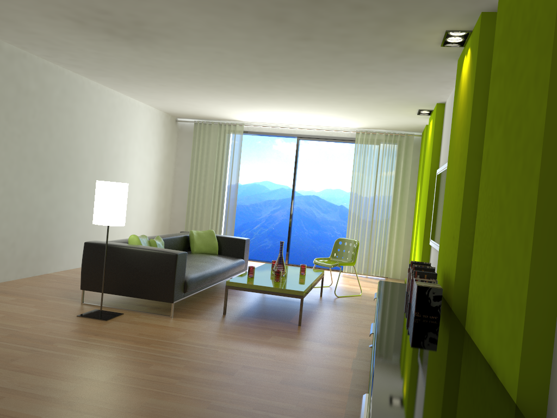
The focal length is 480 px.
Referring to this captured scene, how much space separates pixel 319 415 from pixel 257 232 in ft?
41.1

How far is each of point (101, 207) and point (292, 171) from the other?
36.7ft

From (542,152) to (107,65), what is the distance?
5263 mm

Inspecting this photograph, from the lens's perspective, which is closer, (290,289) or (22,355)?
(22,355)

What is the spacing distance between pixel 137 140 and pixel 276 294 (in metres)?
4.50

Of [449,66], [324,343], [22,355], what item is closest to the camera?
[22,355]

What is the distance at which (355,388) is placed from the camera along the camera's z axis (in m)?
3.27

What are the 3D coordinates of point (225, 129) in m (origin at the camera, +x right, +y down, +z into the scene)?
(-1.02, -1.53, 9.26)

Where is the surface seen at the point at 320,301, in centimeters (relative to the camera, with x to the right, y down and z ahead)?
(53, 116, 604)

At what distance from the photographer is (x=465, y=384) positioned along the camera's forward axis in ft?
6.10

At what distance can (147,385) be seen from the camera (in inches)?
118

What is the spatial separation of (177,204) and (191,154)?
1032mm

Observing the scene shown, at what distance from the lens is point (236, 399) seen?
2914 mm

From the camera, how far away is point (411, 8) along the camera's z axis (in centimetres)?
336

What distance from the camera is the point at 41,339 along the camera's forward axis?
3653mm

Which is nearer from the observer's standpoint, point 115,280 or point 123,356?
point 123,356

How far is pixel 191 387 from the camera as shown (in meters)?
3.02

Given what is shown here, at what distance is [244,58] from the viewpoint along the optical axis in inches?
195

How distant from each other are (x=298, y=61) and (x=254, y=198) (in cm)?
1044

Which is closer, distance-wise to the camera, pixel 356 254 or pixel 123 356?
pixel 123 356

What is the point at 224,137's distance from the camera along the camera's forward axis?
9.27 m

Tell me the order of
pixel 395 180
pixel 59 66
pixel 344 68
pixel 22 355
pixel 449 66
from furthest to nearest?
pixel 395 180
pixel 59 66
pixel 344 68
pixel 449 66
pixel 22 355

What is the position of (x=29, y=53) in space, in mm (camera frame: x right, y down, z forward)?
(-2861, -1782, 5534)
